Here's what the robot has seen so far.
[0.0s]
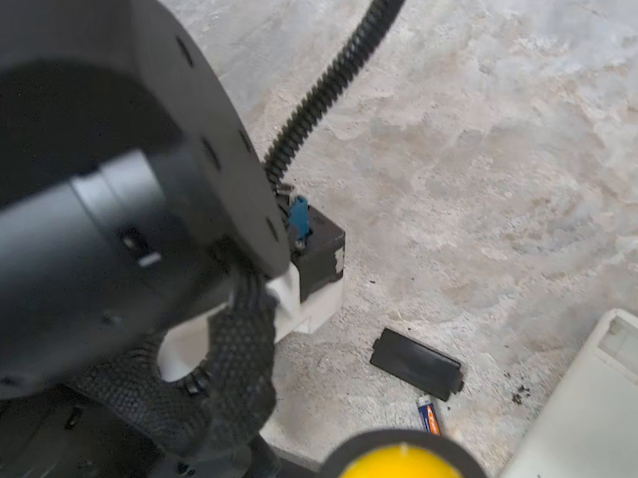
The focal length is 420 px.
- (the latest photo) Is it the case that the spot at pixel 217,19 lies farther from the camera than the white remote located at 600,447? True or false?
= true
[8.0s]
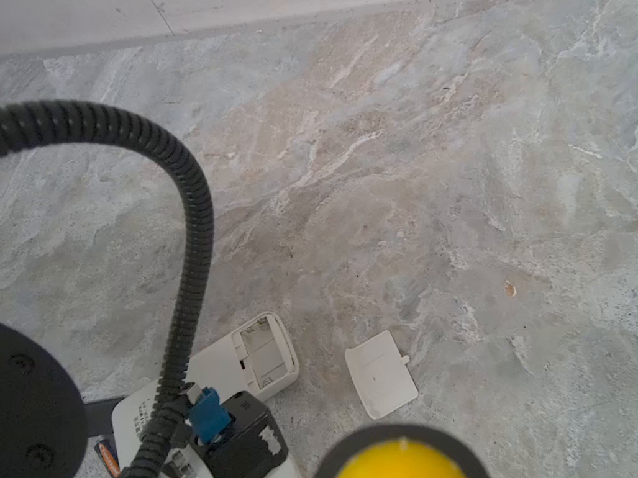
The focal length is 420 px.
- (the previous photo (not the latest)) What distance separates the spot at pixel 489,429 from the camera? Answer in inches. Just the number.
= 8.9
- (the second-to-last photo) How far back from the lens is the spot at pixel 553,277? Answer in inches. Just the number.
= 9.8
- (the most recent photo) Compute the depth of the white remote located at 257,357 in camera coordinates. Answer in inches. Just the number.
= 12.3
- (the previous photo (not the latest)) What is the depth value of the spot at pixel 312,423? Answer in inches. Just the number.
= 10.2
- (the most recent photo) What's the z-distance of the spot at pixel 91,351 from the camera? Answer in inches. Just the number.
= 14.9
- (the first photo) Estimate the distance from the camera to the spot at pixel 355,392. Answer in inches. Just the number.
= 10.2
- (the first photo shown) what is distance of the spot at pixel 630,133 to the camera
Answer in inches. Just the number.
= 10.7
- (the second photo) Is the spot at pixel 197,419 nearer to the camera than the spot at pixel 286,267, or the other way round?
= spot at pixel 197,419
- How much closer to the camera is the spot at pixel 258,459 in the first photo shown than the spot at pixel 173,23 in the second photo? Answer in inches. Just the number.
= 16.2
